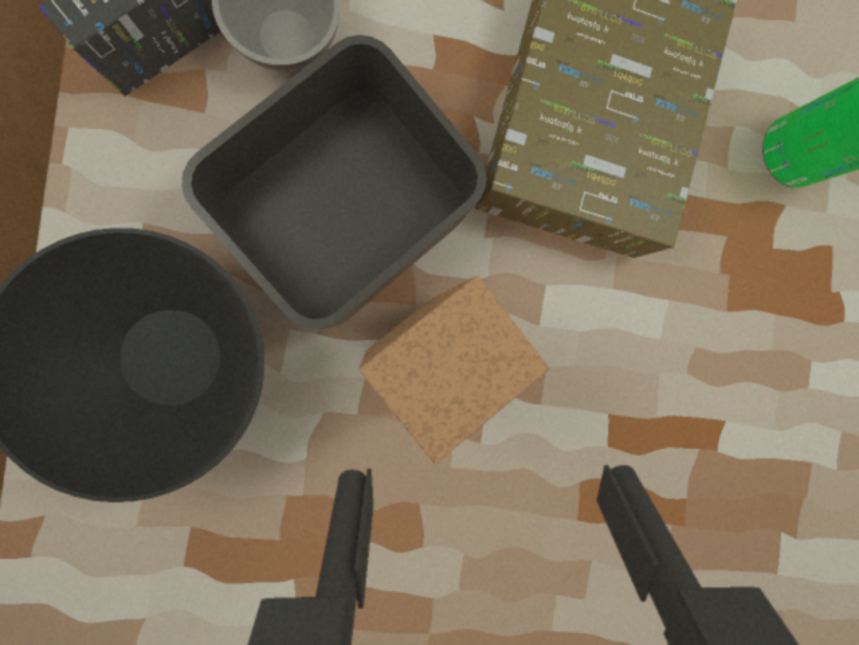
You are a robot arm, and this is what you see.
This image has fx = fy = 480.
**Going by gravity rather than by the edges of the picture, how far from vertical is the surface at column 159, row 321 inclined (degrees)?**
roughly 90°

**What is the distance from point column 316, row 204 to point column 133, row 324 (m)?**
roughly 0.163 m

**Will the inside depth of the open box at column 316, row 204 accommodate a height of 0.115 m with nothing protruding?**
no

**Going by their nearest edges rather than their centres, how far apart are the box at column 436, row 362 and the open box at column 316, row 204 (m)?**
roughly 0.028 m

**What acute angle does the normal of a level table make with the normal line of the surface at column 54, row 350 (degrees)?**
roughly 54°

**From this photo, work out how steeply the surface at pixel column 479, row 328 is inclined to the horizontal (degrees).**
roughly 0°

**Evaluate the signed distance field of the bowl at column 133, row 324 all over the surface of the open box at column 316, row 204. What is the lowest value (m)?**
roughly 0.009 m

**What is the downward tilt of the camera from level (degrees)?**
roughly 83°

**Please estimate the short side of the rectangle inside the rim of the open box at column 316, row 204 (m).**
roughly 0.128 m

